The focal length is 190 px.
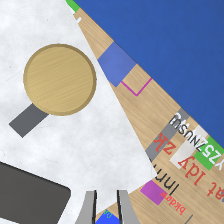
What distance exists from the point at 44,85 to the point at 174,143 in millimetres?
254

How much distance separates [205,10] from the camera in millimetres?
1317

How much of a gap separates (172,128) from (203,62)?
1.209 m

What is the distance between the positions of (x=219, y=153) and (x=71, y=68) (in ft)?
1.064

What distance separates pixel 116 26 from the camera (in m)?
1.193

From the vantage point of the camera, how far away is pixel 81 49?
28.6 centimetres

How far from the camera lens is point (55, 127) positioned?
0.943ft

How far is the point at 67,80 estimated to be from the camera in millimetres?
168

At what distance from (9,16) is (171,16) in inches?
49.01

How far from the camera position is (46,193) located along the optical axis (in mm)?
285

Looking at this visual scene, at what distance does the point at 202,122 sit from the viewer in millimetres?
1388

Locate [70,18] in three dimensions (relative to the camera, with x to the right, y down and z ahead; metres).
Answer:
(-0.063, -0.139, 0.279)

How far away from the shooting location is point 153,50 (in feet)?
4.136

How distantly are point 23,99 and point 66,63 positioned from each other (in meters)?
0.143

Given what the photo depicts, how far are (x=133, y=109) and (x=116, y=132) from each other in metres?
0.047

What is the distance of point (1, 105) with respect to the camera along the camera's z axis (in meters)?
0.268

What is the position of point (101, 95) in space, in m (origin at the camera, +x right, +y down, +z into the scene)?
(-0.017, -0.027, 0.299)

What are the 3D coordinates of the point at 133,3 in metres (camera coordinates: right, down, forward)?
(0.134, -0.693, 1.204)
